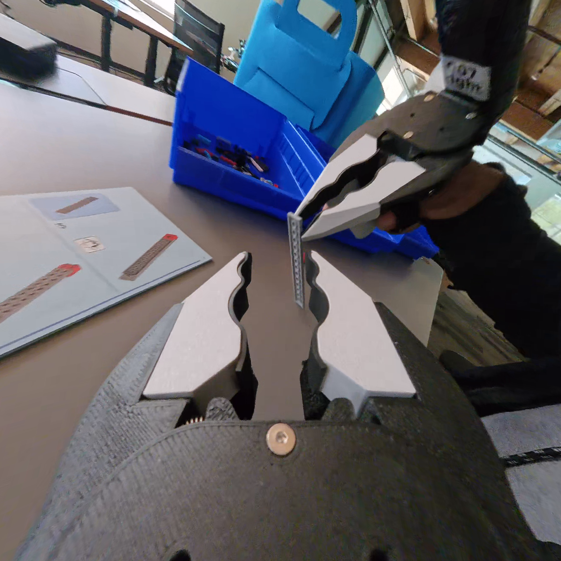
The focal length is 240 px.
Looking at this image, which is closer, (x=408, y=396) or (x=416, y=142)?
(x=408, y=396)

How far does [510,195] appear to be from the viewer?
222 millimetres

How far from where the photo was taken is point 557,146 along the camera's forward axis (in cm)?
412.0

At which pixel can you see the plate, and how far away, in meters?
(297, 267), 0.221 meters

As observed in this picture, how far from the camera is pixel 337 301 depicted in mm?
95

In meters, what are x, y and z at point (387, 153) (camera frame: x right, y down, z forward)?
(0.096, -0.114, 0.211)

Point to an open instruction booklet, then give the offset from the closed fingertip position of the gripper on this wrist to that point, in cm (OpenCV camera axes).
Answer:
(76,258), offset (-15.5, -0.1, 2.6)

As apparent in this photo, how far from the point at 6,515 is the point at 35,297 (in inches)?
4.30

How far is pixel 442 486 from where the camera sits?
4.4cm

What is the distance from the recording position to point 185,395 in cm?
6.3

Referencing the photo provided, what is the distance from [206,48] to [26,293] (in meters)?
2.616

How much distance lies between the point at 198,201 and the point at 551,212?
296.86 inches

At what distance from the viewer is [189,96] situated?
0.458m

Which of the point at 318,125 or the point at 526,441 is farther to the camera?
the point at 318,125

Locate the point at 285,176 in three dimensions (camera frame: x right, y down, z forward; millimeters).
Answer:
(9, -202, 456)

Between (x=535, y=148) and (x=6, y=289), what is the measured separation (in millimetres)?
7345

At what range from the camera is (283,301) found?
265mm

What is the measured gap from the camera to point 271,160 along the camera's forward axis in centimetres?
52.7

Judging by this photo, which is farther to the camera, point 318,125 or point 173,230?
point 318,125
